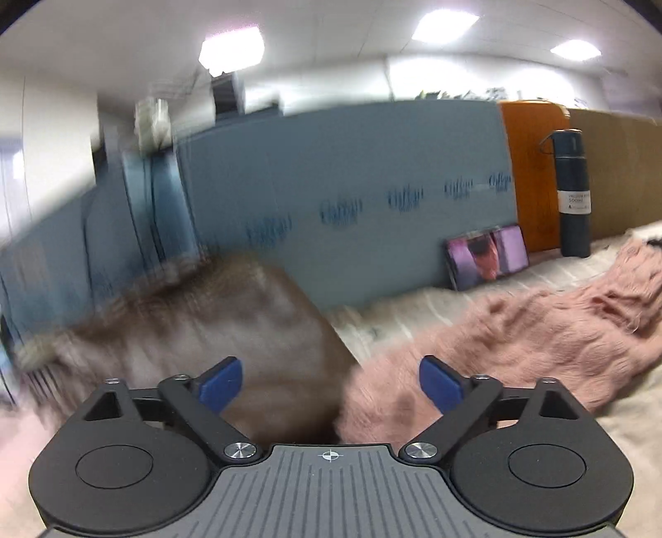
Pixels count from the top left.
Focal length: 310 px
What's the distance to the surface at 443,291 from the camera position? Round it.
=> 37 centimetres
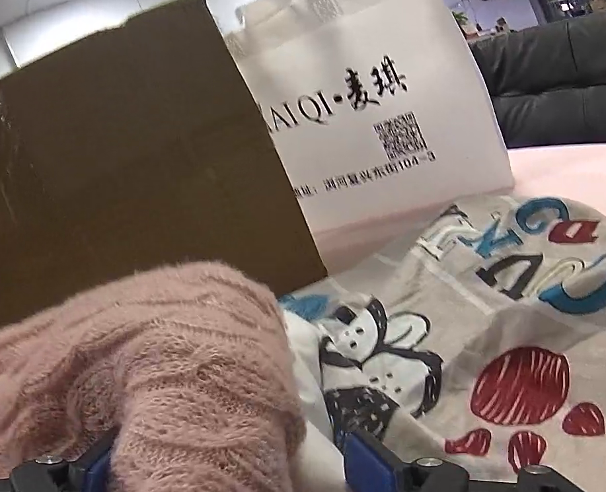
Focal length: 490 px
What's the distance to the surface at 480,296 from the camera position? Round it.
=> 26 centimetres
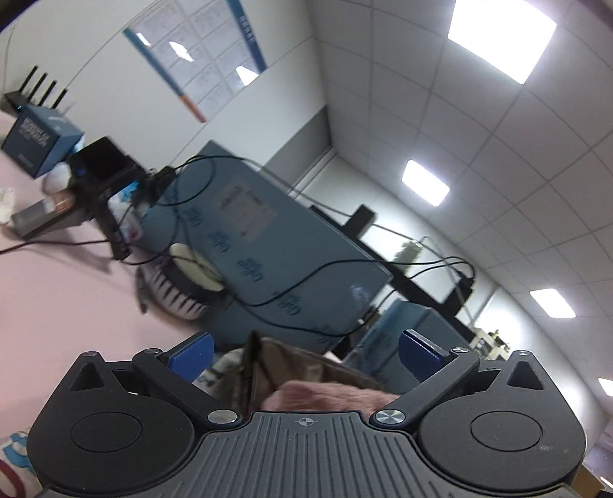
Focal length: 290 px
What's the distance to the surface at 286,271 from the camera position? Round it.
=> 47 centimetres
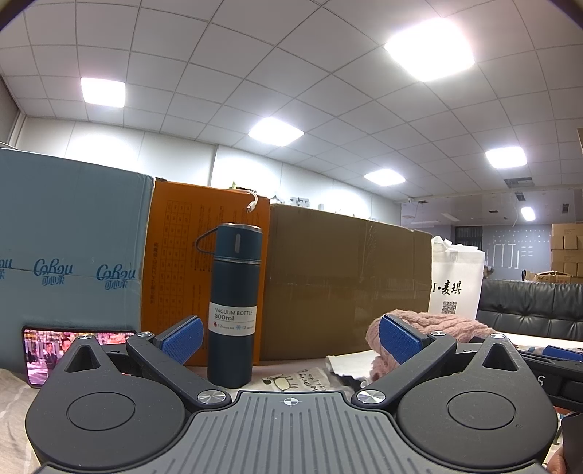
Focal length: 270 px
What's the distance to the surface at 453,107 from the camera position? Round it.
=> 219 centimetres
